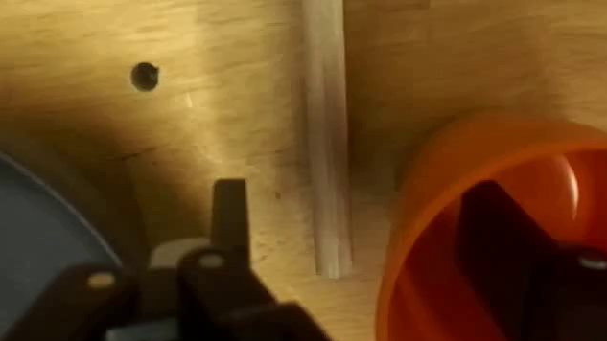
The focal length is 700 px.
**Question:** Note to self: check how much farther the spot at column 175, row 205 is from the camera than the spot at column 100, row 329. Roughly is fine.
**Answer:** 0.14 m

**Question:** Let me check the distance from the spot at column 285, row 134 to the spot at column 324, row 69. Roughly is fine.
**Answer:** 0.03 m

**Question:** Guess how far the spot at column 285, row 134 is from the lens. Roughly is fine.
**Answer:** 0.23 m

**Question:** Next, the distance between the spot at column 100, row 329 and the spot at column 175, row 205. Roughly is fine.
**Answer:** 0.14 m

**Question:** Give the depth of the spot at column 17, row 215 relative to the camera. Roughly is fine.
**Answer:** 0.24 m

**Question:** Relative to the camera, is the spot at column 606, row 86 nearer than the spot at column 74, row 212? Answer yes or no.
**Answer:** no

